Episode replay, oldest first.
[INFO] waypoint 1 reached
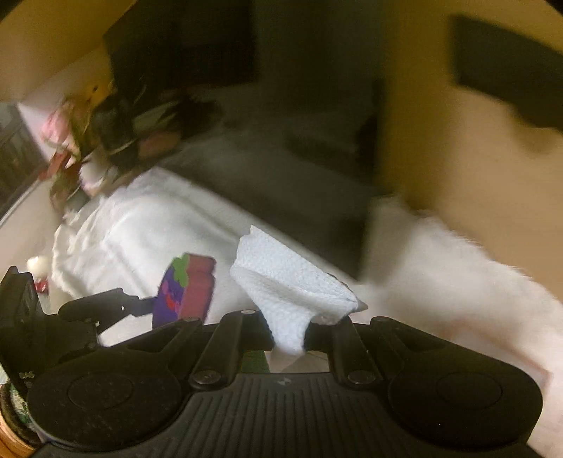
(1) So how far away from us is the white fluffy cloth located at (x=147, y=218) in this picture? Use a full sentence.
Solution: Seen from the camera, the white fluffy cloth located at (x=147, y=218) lies at a depth of 56.4 cm.
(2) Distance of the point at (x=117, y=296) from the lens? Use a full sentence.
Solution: Seen from the camera, the point at (x=117, y=296) lies at a depth of 21.3 cm.
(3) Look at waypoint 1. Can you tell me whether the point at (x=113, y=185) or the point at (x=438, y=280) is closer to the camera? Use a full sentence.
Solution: Depth-wise, of the point at (x=113, y=185) and the point at (x=438, y=280), the nearer is the point at (x=438, y=280).
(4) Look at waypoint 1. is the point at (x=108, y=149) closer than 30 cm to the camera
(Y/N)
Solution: N
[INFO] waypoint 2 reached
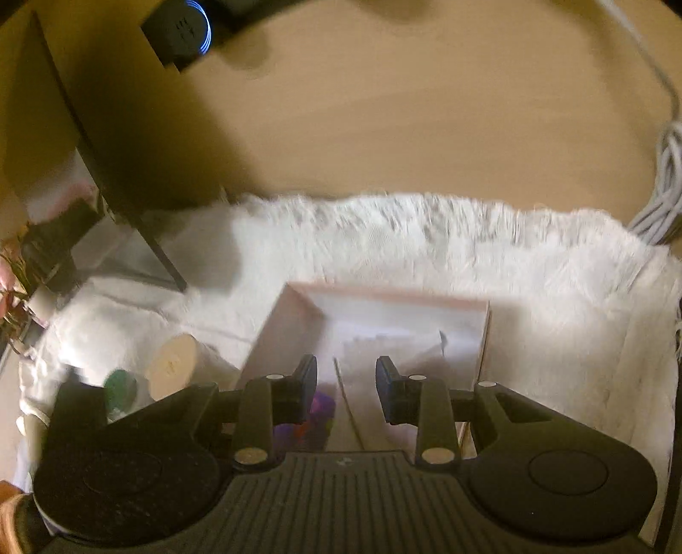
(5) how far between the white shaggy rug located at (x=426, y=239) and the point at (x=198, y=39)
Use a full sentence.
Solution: As the crow flies, the white shaggy rug located at (x=426, y=239) to the point at (x=198, y=39) is 30.8 cm.
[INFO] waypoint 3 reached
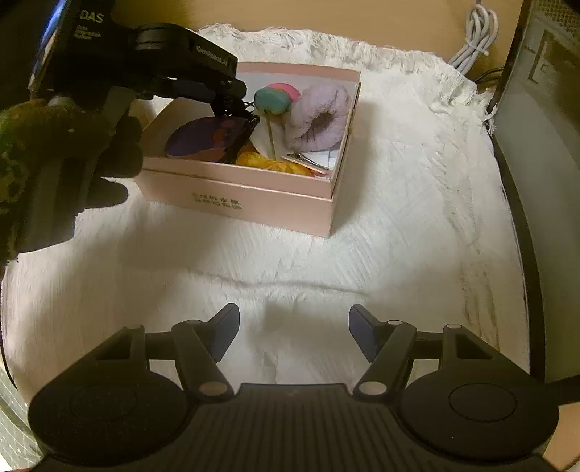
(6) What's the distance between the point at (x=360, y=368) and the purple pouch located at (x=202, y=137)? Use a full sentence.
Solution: The vector from the point at (x=360, y=368) to the purple pouch located at (x=202, y=137) has a length of 26.5 cm.
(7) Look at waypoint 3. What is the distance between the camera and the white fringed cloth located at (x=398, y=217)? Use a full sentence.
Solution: From where the picture was taken, the white fringed cloth located at (x=398, y=217) is about 24.2 cm away.
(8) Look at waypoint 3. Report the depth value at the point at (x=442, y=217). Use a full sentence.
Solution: The range from the camera to the point at (x=442, y=217) is 23.9 cm.
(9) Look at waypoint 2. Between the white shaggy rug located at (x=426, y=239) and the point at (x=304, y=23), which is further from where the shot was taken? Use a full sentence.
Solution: Of the point at (x=304, y=23) and the white shaggy rug located at (x=426, y=239), the more distant from the viewpoint is the white shaggy rug located at (x=426, y=239).
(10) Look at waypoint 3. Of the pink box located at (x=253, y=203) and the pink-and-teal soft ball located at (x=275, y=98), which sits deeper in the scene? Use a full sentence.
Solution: Depth comparison of the pink box located at (x=253, y=203) and the pink-and-teal soft ball located at (x=275, y=98): the farther is the pink-and-teal soft ball.
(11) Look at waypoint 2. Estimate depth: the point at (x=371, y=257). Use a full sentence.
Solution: The estimated depth of the point at (x=371, y=257) from the camera is 33.8 cm.
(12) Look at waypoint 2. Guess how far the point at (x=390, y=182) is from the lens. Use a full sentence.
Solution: The range from the camera to the point at (x=390, y=182) is 31.2 cm.
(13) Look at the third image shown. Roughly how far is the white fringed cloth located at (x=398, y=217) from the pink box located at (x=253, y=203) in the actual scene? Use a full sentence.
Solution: In the real scene, the white fringed cloth located at (x=398, y=217) and the pink box located at (x=253, y=203) are separated by 13.4 cm, point to point.
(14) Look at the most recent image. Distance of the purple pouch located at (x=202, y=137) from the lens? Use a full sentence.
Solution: The camera sees the purple pouch located at (x=202, y=137) at a depth of 26.0 cm.
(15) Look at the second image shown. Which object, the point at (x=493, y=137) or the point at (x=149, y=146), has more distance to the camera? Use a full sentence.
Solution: Of the point at (x=493, y=137) and the point at (x=149, y=146), the more distant from the viewpoint is the point at (x=149, y=146).
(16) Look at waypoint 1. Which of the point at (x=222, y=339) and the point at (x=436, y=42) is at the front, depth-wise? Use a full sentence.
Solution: The nearer to the camera, of the point at (x=222, y=339) and the point at (x=436, y=42), is the point at (x=222, y=339).
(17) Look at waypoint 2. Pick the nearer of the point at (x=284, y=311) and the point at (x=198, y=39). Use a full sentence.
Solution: Of the point at (x=284, y=311) and the point at (x=198, y=39), the lower depth value goes to the point at (x=198, y=39).
